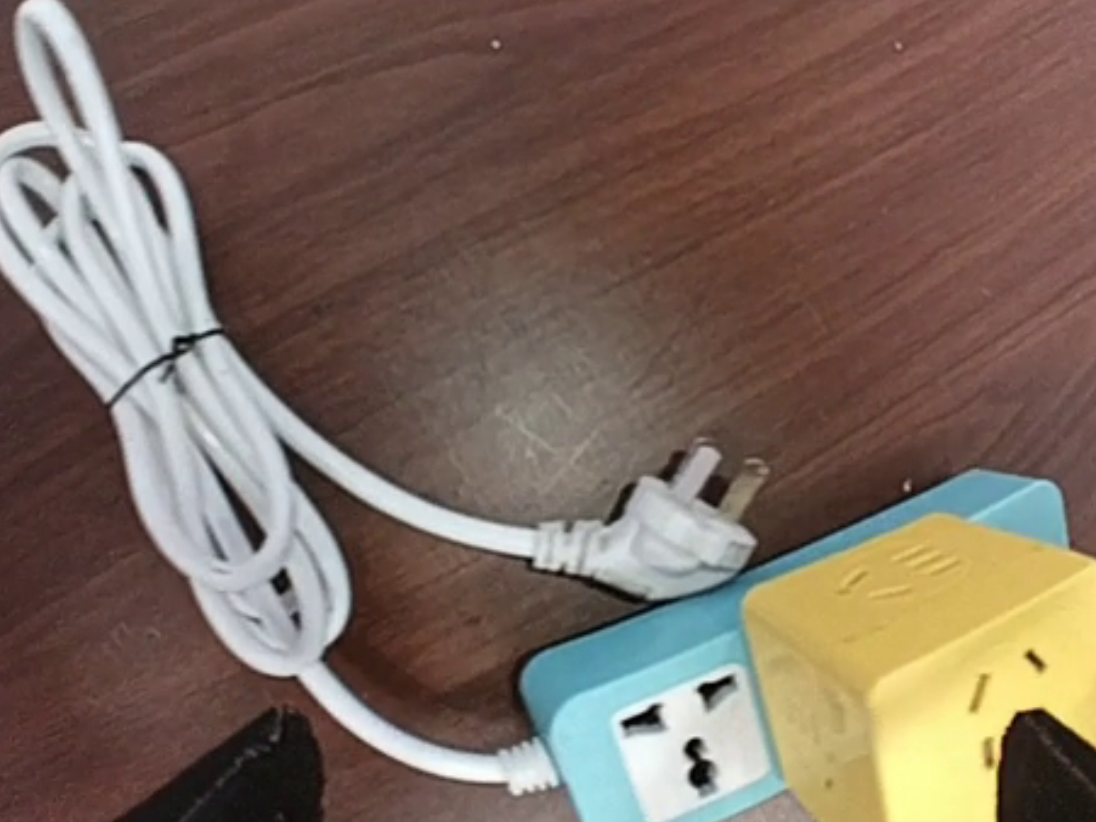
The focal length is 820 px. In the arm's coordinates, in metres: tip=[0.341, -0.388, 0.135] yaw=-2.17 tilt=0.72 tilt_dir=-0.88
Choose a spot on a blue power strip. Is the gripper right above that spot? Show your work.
Blue power strip: pixel (594, 677)
Going straight down, the gripper lands at: (565, 670)
Gap right in the image ≈ 0.006 m
Gap up in the image ≈ -0.002 m
Image right, in the arm's axes = (cos(yaw), sin(yaw)) = (cos(-2.17), sin(-2.17)) = (-0.564, -0.826)
Image up, in the arm's axes = (-sin(yaw), cos(yaw)) = (0.826, -0.564)
Move = gap right × image right + gap up × image up = 0.006 × (-0.564, -0.826) + (-0.002) × (0.826, -0.564) = (-0.005, -0.004) m
Target = tip + move = (0.341, -0.388) + (-0.005, -0.004) = (0.336, -0.392) m
Length of the move = √((-0.005)² + (-0.004)²) = 0.006 m
Lined up (within 0.02 m)? 0.006 < 0.02, so yes
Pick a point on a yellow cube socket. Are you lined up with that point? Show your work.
Yellow cube socket: pixel (902, 708)
Going straight down, the gripper lands at: (565, 670)
Gap right in the image ≈ 0.045 m
Gap up in the image ≈ 0.001 m
Image right, in the arm's axes = (cos(yaw), sin(yaw)) = (cos(-2.17), sin(-2.17)) = (-0.564, -0.826)
Image up, in the arm's axes = (-sin(yaw), cos(yaw)) = (0.826, -0.564)
Move = gap right × image right + gap up × image up = 0.045 × (-0.564, -0.826) + 0.001 × (0.826, -0.564) = (-0.025, -0.038) m
Target = tip + move = (0.341, -0.388) + (-0.025, -0.038) = (0.316, -0.426) m
Length of the move = √((-0.025)² + (-0.038)²) = 0.045 m
Lined up (within 0.02 m)? 0.045 ≥ 0.02, so no
